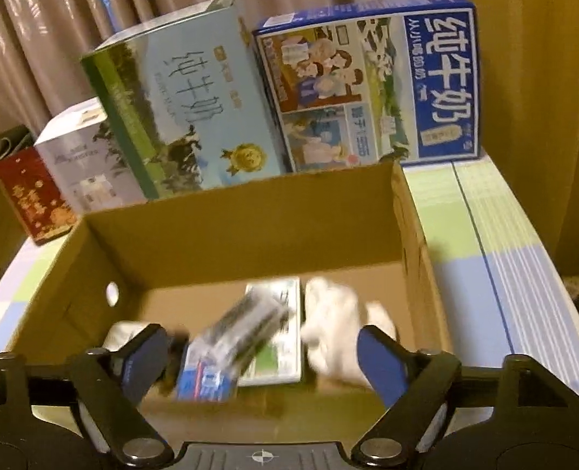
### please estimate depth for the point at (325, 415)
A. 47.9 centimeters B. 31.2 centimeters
B

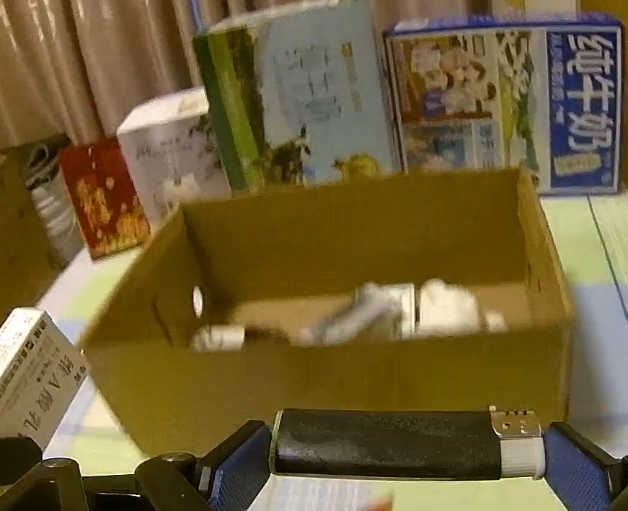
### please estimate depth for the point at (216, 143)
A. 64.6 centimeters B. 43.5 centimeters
A

